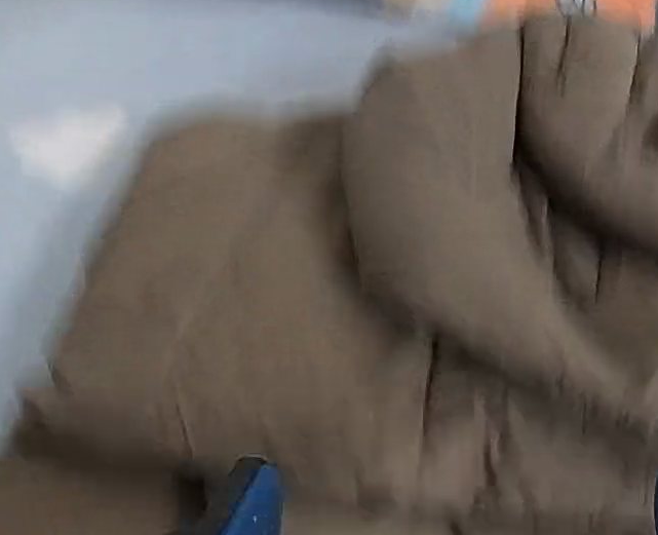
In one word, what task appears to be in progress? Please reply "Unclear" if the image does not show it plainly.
Unclear
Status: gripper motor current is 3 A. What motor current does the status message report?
3 A
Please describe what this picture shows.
A blurred close-up shows a puffy brown fabric item, possibly a padded jacket, lying on a pale bluish surface, with a blue-and-black tip visible at the bottom edge.
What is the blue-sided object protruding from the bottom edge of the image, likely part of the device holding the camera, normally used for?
It is normally used for gripping and holding objects.
Point (263, 483) — depth (centimetres)? Number only.
10.4
I want to know how far point (485, 383) is from the camera. (Unit: centimetres) Number only.
18.3
